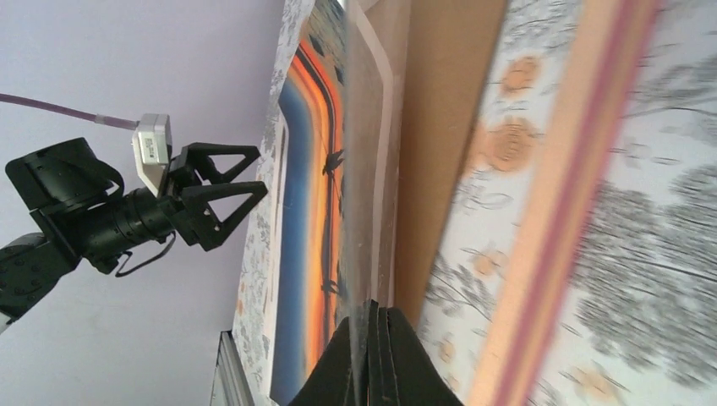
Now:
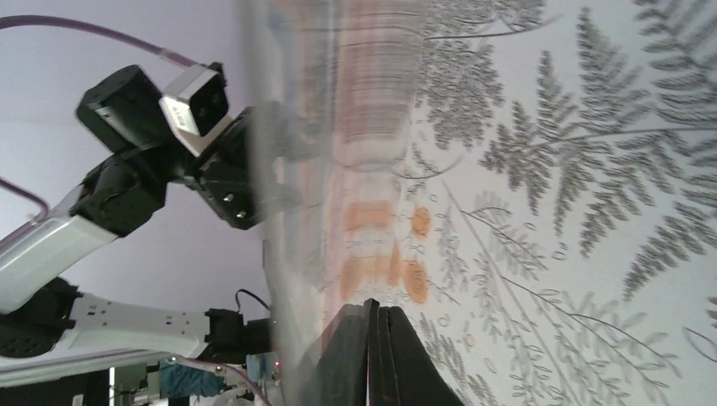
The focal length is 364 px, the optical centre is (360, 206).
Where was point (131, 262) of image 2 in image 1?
[34, 366]
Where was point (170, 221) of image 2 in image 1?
[100, 310]
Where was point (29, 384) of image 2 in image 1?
out of view
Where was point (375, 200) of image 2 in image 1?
out of view
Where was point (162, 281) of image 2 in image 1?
[77, 388]
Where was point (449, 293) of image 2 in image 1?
out of view
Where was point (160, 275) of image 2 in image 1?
[74, 380]
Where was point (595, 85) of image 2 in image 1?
out of view
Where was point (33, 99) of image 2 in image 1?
out of view
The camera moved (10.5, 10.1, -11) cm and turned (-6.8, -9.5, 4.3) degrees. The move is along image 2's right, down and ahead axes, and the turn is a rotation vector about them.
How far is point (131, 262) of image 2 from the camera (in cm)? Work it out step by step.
Match in image 1: (34, 366)
Lens distortion: small
Corrected for the turn = (34, 366) rotated by (6.8, 9.5, -4.3) degrees = (149, 320)
Disparity in y = 320 - 262 = 58 px
Pixels from centre = 320 - 206 = 114 px
Depth = (focal length * move down - pixels from centre * move ahead) / disparity = (364 * 10.1 - 114 * (-11)) / 58 = (3676.4 - (-1254)) / 58 = 4930.4 / 58 = 85.0 cm
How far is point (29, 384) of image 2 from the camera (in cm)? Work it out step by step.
Match in image 1: out of view, so can't triangulate
Estimated depth ≈ 92.4 cm
